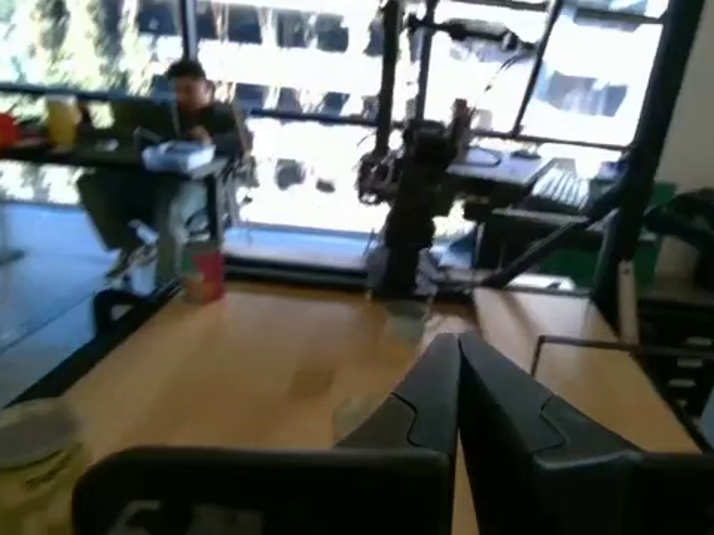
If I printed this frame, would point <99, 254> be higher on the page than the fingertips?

yes

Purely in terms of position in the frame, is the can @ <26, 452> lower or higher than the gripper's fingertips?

lower

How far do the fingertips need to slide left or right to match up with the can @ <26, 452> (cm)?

28.0 cm to the left

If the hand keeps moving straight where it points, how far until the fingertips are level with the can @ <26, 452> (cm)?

approx. 17.3 cm

